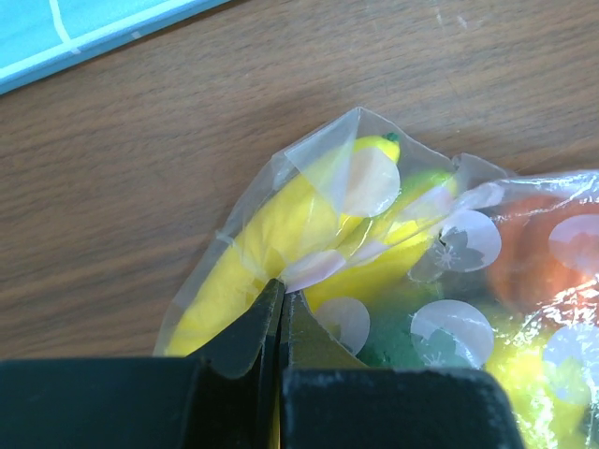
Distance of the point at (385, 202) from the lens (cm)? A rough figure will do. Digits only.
14
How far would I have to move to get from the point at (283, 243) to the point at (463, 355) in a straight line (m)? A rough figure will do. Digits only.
0.08
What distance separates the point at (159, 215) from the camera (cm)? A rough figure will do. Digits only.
18
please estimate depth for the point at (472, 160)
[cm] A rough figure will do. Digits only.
17
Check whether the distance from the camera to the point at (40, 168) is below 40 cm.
yes
